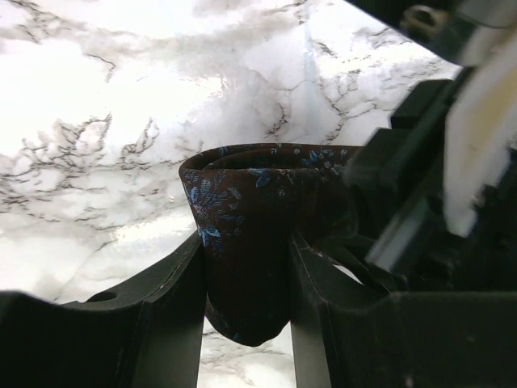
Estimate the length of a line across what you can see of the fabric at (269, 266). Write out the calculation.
Actual size ~ 9.5 cm
Edges: (269, 144), (269, 339)
Apparent size = 339 - 144 = 195 px
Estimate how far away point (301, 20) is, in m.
0.177
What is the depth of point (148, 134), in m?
0.188
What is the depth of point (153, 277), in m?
0.089
